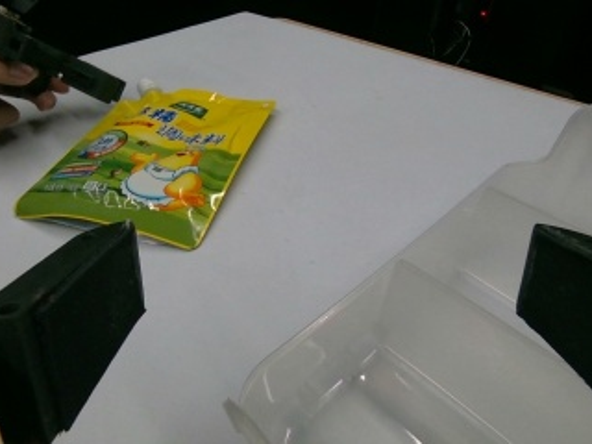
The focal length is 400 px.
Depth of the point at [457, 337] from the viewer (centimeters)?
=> 15.9 cm, roughly.
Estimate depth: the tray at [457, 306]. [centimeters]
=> Maybe 15.0 cm.
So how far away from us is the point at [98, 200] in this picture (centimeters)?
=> Somewhere near 27.2 cm.
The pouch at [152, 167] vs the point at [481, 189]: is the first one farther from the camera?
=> yep
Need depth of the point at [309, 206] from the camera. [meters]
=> Estimated at 0.291 m.
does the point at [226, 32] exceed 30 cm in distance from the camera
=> yep
